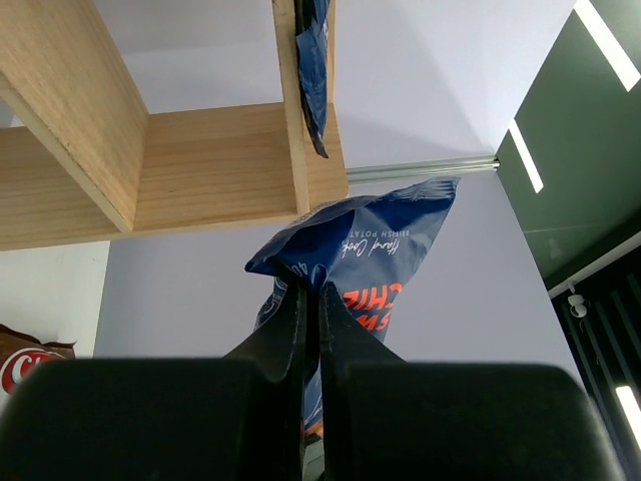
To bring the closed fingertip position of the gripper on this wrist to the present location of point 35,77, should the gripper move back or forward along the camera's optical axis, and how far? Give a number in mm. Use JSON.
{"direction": "forward", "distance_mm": 166}

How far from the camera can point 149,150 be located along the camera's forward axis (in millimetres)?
525

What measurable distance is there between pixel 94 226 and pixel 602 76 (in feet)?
4.072

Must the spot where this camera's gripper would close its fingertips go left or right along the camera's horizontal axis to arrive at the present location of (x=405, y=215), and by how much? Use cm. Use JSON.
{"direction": "right", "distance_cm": 3.9}

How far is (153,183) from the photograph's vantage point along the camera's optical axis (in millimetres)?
499

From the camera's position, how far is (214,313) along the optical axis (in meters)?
0.841

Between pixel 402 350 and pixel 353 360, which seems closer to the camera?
pixel 353 360

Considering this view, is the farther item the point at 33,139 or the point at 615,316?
the point at 615,316

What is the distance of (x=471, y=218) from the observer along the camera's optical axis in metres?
0.920

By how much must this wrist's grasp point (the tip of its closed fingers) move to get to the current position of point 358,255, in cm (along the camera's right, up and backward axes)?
(1.6, 1.5, -0.9)

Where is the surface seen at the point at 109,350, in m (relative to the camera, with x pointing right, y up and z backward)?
(-0.439, -0.219, -0.800)

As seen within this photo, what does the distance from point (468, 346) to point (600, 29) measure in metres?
0.832

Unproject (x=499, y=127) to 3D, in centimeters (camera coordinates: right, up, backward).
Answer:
(40.3, 26.5, -88.1)

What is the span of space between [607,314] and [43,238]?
8.027 feet

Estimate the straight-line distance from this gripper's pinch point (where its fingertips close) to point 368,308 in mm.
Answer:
37

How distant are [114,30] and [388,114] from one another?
1.687 ft

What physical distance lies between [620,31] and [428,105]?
22.42 inches

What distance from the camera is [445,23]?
642 millimetres

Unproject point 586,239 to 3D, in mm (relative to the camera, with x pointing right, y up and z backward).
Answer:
(1308, 21, -1912)

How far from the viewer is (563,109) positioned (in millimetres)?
1132

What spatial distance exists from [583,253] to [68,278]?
88.76 inches

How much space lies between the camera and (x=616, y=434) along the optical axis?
2041 millimetres

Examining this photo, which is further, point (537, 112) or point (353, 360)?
point (537, 112)

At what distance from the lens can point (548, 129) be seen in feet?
3.979

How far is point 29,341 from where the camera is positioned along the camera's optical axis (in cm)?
50.4

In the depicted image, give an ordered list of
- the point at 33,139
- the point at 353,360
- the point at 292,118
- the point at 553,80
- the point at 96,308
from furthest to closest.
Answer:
the point at 553,80 → the point at 96,308 → the point at 33,139 → the point at 292,118 → the point at 353,360

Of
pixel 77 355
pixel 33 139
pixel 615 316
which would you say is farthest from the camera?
pixel 615 316
